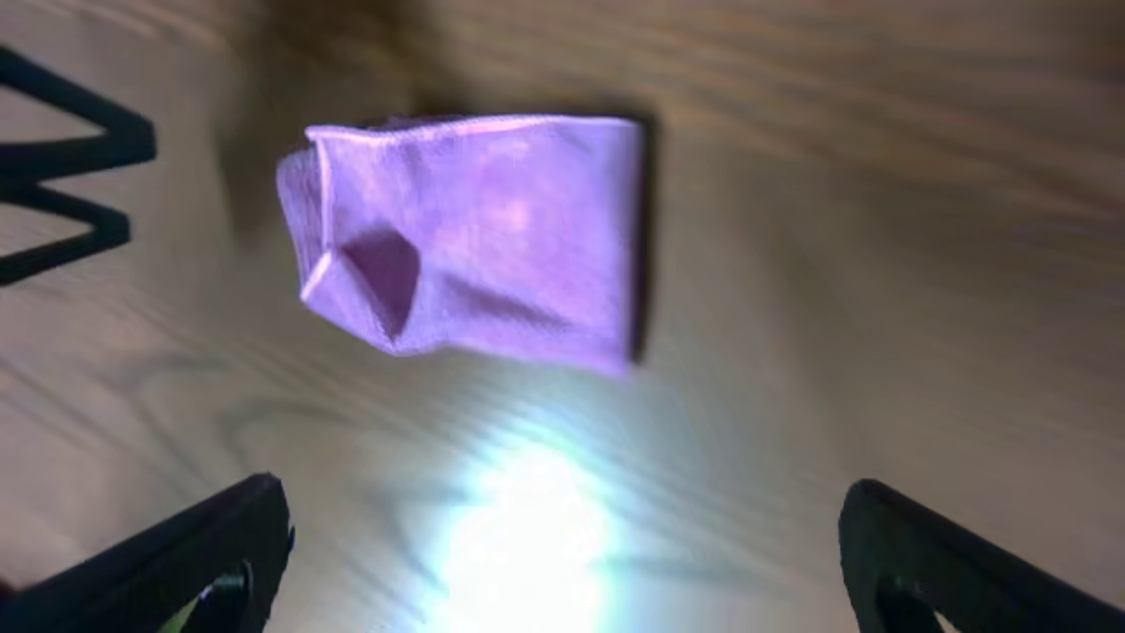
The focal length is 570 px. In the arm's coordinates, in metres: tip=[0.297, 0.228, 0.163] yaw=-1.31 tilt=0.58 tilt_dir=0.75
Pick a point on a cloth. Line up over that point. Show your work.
Cloth: at (463, 217)
Spot straight below the gripper: (669, 420)
Gap right in the picture ≈ -0.089 m
Gap up in the picture ≈ 0.091 m
Picture right, in the arm's axes = (cos(yaw), sin(yaw)) = (cos(-1.31), sin(-1.31)) = (0.258, -0.966)
Picture up, in the arm's axes = (-sin(yaw), cos(yaw)) = (0.966, 0.258)
Move = gap right · picture right + gap up · picture up = -0.089 · (0.258, -0.966) + 0.091 · (0.966, 0.258) = (0.065, 0.109) m
New position = tip + move = (0.297, 0.228) + (0.065, 0.109) = (0.362, 0.337) m
Length of the move = √(0.065² + 0.109²) = 0.127 m
Lined up before the move (within 0.02 m)? 0.127 ≥ 0.02, so no
